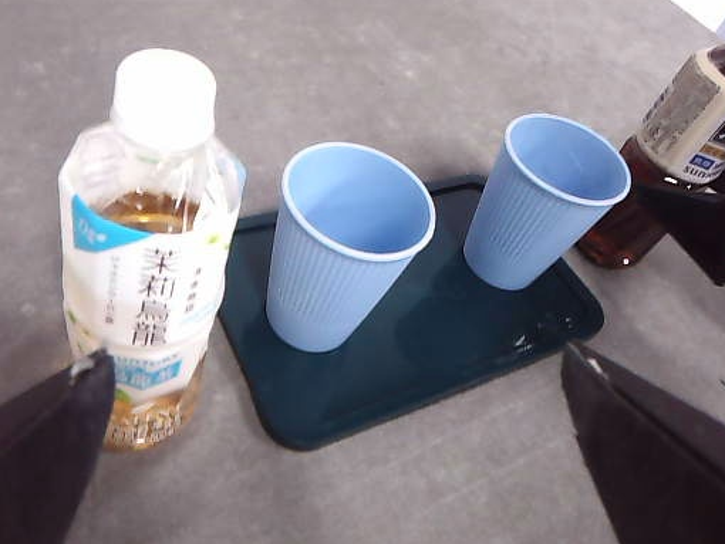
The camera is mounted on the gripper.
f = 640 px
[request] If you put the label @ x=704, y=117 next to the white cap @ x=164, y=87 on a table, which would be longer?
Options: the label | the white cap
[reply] the label
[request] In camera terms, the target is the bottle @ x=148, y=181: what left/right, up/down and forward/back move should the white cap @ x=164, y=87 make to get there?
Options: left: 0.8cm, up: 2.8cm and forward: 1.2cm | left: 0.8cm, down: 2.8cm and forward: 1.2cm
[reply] left: 0.8cm, down: 2.8cm and forward: 1.2cm
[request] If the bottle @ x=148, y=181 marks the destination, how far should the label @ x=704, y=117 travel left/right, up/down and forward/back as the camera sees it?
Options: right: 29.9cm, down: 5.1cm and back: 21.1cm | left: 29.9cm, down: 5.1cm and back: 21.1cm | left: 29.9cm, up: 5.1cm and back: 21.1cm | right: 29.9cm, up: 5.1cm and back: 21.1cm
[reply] left: 29.9cm, down: 5.1cm and back: 21.1cm
